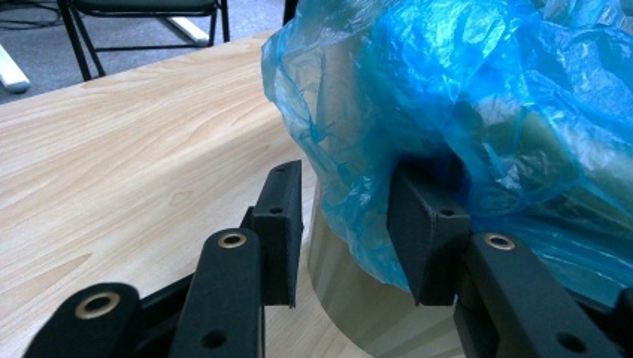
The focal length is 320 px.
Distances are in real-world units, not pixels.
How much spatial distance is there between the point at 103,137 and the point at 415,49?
30.9 cm

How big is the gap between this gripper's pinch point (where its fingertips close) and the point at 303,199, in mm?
184

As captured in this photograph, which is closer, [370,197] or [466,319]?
[466,319]

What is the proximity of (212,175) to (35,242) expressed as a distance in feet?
0.43

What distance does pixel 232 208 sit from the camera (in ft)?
0.90

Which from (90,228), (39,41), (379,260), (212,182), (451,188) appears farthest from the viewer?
(39,41)

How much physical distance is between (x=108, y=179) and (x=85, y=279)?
3.47 inches

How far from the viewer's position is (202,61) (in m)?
0.41

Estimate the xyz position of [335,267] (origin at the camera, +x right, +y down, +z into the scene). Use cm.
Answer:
(1.2, 5.4, 19.7)

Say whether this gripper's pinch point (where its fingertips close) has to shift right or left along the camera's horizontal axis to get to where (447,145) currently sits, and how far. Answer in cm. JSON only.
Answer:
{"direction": "right", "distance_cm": 2.4}

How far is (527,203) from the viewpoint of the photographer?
79 millimetres

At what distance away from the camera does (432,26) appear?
8.2 centimetres

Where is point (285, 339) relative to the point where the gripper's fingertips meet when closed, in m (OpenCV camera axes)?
(-0.030, 0.100, 0.101)

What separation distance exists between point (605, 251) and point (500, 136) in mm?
37

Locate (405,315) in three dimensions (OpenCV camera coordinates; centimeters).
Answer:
(4.8, 7.4, 17.3)

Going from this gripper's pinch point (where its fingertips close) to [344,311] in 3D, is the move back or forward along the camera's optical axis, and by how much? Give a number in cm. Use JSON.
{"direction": "forward", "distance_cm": 9.7}

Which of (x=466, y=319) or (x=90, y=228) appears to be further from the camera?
(x=90, y=228)

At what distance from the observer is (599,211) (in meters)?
0.07

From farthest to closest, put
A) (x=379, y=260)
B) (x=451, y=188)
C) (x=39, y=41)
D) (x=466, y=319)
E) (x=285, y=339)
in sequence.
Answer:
(x=39, y=41) > (x=285, y=339) > (x=379, y=260) > (x=451, y=188) > (x=466, y=319)

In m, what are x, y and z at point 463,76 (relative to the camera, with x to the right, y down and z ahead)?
(0.037, -0.025, 0.079)

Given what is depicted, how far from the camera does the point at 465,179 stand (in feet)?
0.28

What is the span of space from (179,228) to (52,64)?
1.48 m

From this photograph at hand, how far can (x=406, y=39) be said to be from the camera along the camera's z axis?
0.264 feet

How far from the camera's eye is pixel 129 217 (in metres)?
0.25

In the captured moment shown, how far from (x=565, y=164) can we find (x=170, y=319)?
90mm

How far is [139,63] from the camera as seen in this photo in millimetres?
1377
